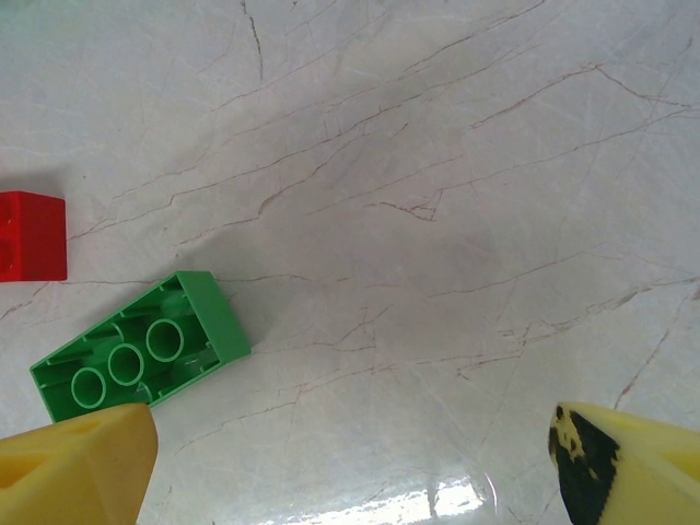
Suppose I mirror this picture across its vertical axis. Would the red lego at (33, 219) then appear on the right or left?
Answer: Right.
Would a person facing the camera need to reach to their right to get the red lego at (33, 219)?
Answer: Yes.
